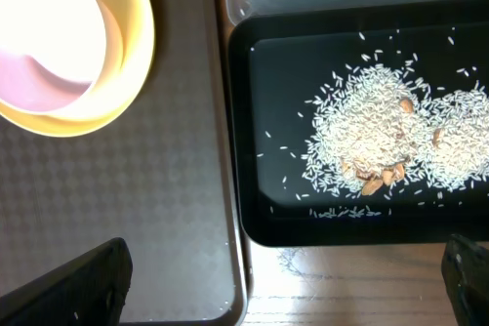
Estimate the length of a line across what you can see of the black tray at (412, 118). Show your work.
Actual span ≈ 19.4 cm
Opposite edges: (410, 4), (416, 241)
Span in the image = √((416 − 410)² + (241 − 4)²) = 237 px
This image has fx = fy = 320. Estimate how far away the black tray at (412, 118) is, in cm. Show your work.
Depth = focal length × actual span / span in the image = 320 × 19.4 / 237 = 26.2 cm
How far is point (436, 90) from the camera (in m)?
0.275
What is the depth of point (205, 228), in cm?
31.0
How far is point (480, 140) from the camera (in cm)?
27.8
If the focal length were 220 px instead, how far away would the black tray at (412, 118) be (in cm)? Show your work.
Depth = focal length × actual span / span in the image = 220 × 19.4 / 237 = 18.0 cm
